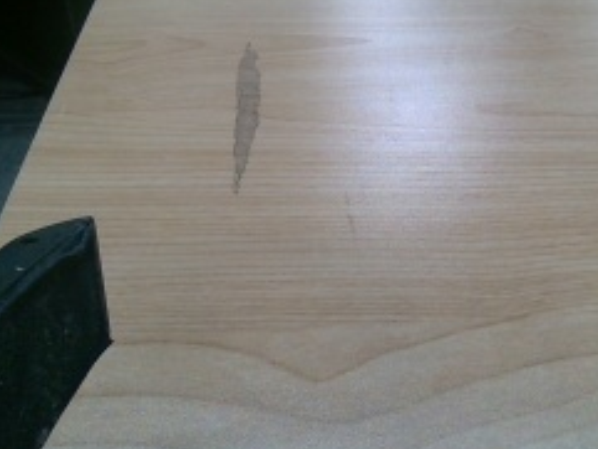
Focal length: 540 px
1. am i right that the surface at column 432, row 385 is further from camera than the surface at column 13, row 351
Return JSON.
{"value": true}
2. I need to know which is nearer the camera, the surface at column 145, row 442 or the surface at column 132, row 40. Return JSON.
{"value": "surface at column 145, row 442"}
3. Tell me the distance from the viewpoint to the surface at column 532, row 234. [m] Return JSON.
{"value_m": 0.161}
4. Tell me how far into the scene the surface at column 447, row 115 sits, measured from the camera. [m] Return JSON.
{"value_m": 0.203}
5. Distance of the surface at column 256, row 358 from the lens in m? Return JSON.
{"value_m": 0.135}
